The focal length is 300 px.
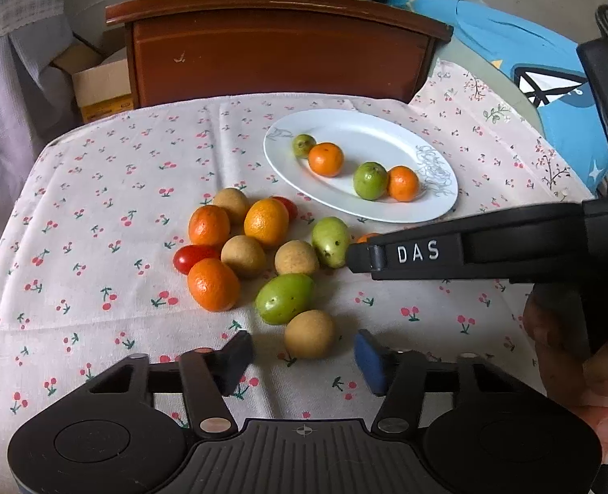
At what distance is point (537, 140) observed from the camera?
26.3 cm

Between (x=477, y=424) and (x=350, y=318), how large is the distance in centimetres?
12.9

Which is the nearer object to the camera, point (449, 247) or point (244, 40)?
point (449, 247)

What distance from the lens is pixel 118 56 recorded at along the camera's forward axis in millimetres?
478

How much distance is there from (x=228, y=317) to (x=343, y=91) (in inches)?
15.39

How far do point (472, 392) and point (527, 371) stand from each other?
0.155m

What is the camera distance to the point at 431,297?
0.198m

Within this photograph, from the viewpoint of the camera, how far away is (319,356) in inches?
5.97

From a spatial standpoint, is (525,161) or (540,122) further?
(525,161)

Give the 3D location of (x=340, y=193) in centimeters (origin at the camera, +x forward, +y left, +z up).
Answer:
(25.1, -3.1, 4.5)

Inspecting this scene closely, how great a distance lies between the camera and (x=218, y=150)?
29.4cm

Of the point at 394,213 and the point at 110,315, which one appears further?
the point at 394,213

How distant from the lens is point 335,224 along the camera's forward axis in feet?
0.672

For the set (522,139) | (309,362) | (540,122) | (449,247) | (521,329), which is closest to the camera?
(449,247)

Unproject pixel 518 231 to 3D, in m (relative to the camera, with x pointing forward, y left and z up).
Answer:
(0.069, -0.059, 0.005)

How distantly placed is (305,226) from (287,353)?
102mm

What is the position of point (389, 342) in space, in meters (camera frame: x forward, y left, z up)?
(0.173, -0.052, -0.057)

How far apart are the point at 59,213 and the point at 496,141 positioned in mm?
501

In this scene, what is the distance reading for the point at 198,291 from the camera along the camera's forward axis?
15.9 centimetres

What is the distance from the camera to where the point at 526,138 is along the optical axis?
0.279 m

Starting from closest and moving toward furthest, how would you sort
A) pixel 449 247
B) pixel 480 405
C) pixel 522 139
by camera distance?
pixel 480 405, pixel 449 247, pixel 522 139

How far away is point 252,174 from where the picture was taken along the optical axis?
0.883ft
